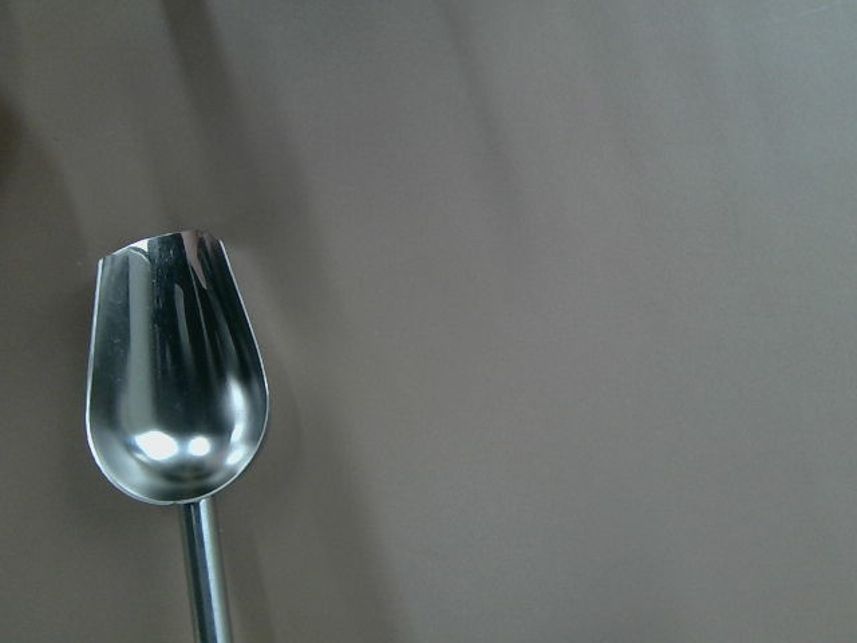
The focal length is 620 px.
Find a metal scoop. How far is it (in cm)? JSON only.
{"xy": [177, 387], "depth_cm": 33.7}
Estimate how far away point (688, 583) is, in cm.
36.6
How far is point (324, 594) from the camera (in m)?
0.369
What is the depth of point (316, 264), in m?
0.360
